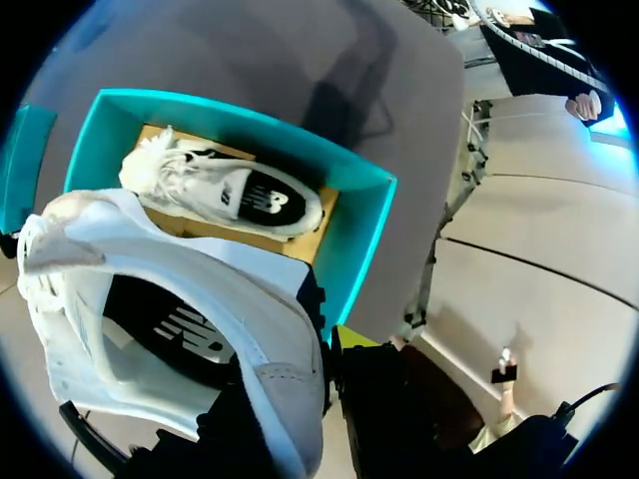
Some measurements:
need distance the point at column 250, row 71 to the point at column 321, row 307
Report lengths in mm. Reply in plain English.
The direct distance between the point at column 250, row 71 and the point at column 321, row 307 works out to 384 mm.
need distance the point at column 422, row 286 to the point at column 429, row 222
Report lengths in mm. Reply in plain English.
The direct distance between the point at column 422, row 286 and the point at column 429, row 222 works out to 1209 mm.
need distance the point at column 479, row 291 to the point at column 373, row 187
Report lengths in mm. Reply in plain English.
The direct distance between the point at column 479, row 291 and the point at column 373, row 187 works out to 1086 mm.
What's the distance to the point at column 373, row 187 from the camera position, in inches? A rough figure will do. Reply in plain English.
The camera is separated from the point at column 373, row 187 by 9 in.
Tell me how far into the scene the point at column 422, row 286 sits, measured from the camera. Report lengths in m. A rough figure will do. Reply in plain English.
The distance from the camera to the point at column 422, row 286 is 1.41 m.
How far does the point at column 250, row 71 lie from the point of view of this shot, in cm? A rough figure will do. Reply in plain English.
The point at column 250, row 71 has a depth from the camera of 25 cm.
